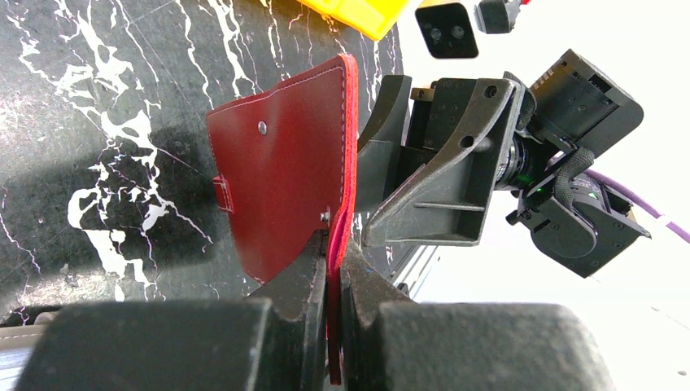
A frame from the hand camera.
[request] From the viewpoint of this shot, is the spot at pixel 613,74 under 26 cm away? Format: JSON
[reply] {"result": false}
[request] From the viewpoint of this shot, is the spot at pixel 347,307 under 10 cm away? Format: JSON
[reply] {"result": true}
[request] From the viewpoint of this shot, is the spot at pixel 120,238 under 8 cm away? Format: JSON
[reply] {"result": false}
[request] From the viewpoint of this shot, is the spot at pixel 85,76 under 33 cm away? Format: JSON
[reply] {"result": true}
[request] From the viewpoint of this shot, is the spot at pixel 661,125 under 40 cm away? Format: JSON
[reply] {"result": false}
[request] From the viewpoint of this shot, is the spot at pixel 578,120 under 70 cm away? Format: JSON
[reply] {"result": true}
